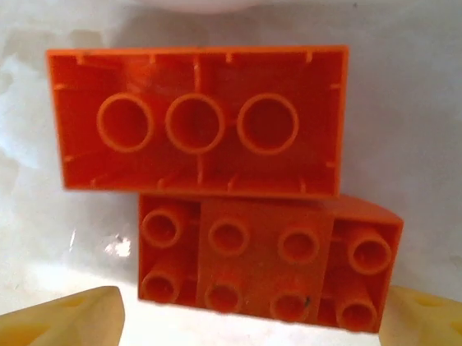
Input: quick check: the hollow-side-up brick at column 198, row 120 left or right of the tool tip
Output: left
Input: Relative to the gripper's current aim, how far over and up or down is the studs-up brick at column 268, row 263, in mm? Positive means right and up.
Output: (4, 21)
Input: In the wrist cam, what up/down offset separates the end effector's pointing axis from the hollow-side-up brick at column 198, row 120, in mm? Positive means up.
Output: 51
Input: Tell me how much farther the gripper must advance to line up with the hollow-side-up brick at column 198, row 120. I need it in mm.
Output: 9
